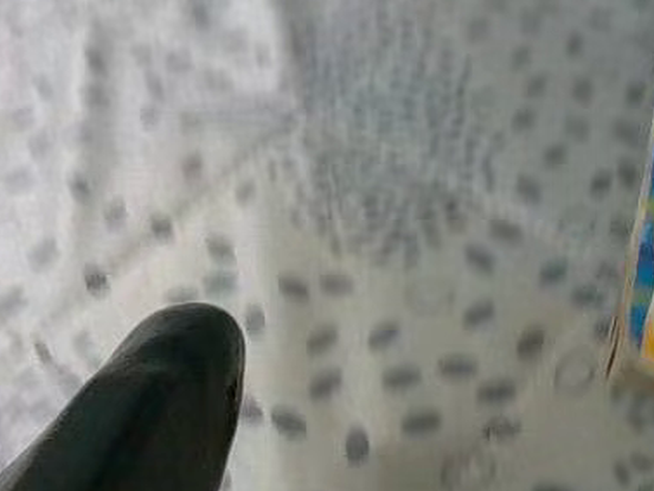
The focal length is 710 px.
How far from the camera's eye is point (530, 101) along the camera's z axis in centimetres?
20.5

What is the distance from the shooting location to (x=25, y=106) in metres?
0.233

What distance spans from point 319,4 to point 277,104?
0.164 ft

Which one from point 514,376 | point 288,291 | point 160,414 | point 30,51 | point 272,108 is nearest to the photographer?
point 160,414

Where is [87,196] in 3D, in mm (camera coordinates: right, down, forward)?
(-65, -13, 205)

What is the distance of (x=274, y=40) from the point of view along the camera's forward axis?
237 millimetres

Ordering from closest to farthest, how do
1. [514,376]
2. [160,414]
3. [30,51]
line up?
[160,414]
[514,376]
[30,51]

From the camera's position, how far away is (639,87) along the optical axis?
0.663ft

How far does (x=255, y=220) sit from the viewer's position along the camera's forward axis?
191 millimetres

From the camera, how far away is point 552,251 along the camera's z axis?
171 mm

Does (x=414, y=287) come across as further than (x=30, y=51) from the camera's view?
No

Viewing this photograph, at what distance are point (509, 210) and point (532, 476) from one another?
0.072 metres

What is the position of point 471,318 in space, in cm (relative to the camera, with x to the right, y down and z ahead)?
(3.4, 1.7, 16.3)

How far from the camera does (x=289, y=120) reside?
0.213 metres

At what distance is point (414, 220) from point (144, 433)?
0.124m

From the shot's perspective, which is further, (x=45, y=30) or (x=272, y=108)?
(x=45, y=30)

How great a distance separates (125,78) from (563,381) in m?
0.165

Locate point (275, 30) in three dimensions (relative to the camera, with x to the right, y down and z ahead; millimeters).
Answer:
(-16, -70, 241)

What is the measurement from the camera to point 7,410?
167 mm

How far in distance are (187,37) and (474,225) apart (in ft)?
0.402

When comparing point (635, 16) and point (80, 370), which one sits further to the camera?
point (635, 16)

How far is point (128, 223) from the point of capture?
19.7 cm
